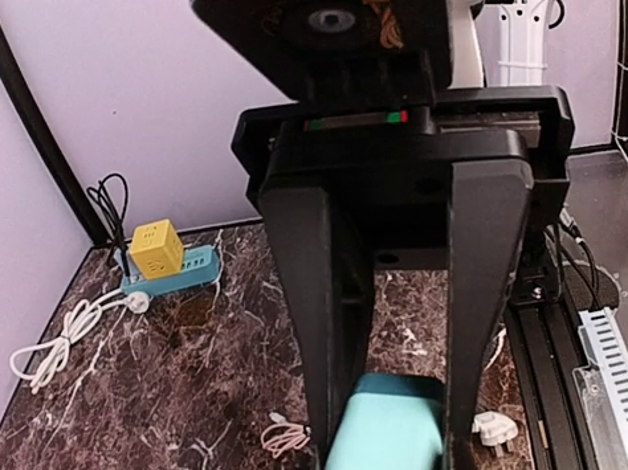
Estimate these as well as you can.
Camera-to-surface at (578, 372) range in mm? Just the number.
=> 394
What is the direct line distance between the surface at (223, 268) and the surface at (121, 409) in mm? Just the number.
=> 262
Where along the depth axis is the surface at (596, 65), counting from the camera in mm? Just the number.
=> 578
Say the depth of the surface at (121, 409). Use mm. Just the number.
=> 520
